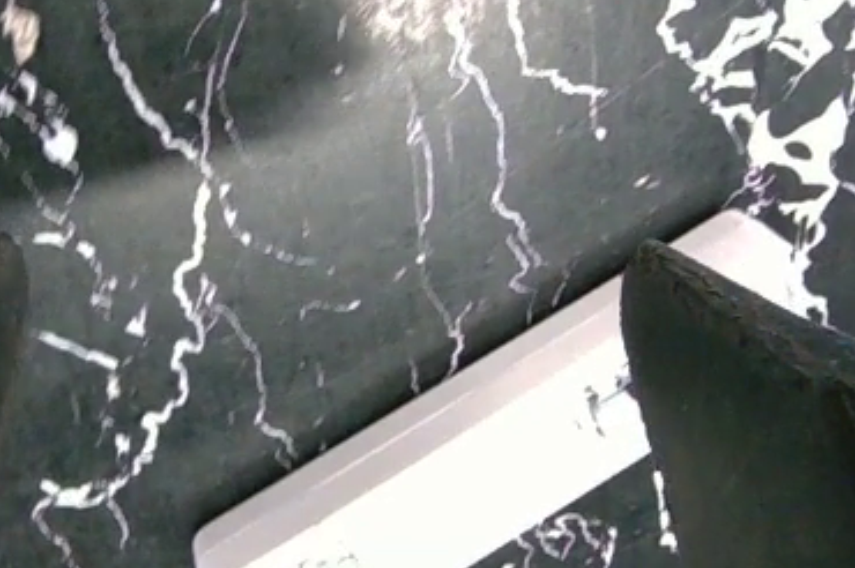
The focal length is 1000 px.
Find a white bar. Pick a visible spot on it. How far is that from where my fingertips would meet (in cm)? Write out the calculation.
Where the fingertips would meet: pixel (322, 262), depth ≈ 14.9 cm
White bar: pixel (461, 469), depth ≈ 21.4 cm
Forward = object depth - fingertip depth = 21.4 - 14.9 = 6.5 cm
Right of the fingertips ≈ 2.9 cm
Down from the fingertips ≈ 5.2 cm
Total distance = sqrt(forward^2 + right^2 + down^2) = sqrt(6.5^2 + 2.9^2 + 5.2^2) = 8.8 cm
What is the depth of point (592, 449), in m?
0.23
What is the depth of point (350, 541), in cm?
21.2
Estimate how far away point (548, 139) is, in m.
0.21
